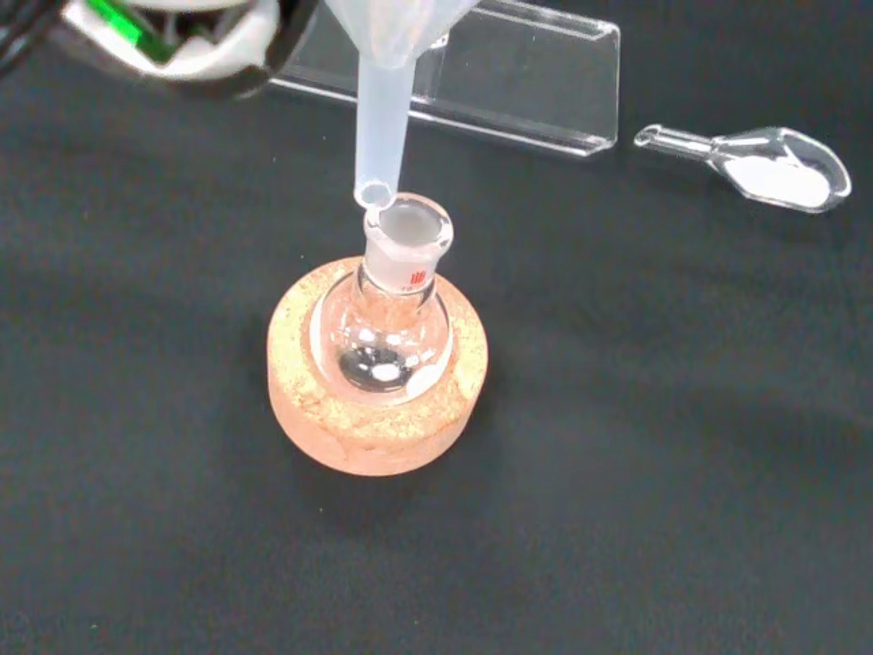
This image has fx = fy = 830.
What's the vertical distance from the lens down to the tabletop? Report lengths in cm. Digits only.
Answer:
27.8
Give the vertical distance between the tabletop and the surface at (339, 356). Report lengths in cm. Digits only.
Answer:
3.5
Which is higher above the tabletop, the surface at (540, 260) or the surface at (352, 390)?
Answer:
surface at (352, 390)
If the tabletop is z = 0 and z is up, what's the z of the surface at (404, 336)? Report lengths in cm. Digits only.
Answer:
4.6
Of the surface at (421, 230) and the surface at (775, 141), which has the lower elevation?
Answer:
surface at (775, 141)
